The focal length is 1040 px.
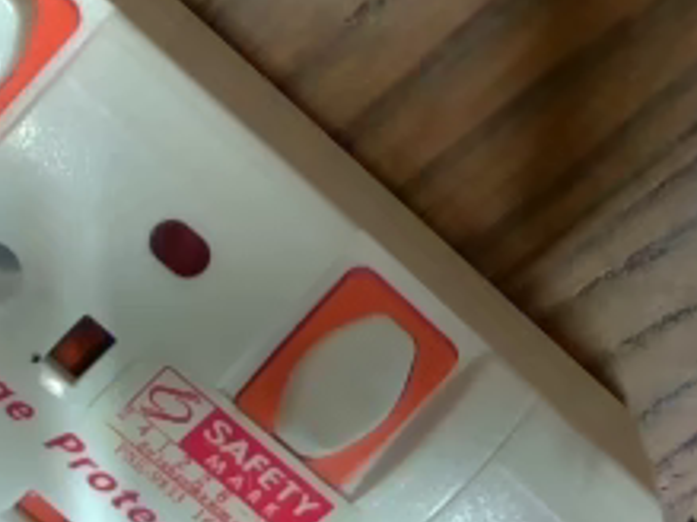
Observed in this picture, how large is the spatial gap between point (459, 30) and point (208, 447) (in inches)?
2.19

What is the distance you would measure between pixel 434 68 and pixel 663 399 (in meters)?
0.05

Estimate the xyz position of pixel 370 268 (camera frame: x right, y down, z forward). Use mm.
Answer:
(2, 1, 113)

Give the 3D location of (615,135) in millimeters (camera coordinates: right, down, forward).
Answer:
(31, -15, 125)

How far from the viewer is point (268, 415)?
11.6cm

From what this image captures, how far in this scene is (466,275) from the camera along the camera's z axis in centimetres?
12.7

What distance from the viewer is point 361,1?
120 millimetres

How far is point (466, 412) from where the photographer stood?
11.7 centimetres

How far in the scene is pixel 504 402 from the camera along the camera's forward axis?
118 mm

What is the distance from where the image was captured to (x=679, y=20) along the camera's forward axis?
0.12 meters

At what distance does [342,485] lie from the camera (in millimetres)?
118

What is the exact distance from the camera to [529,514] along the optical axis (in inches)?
4.74

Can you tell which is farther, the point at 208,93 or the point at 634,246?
the point at 634,246

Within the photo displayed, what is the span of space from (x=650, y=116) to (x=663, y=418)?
0.04m

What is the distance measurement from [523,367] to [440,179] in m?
0.03

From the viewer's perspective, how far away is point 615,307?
0.14m

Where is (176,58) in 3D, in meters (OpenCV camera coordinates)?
(-0.018, -0.021, 0.107)

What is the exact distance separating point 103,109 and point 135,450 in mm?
40

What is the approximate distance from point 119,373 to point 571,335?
5.7 centimetres
